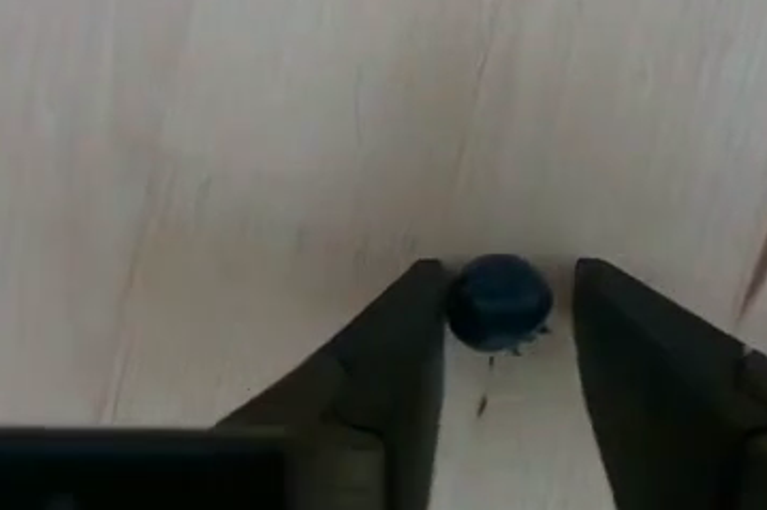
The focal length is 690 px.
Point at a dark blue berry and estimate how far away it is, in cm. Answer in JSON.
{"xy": [498, 301], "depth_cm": 9.7}
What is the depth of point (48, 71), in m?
0.102
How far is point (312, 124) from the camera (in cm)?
10.3
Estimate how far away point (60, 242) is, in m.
0.104
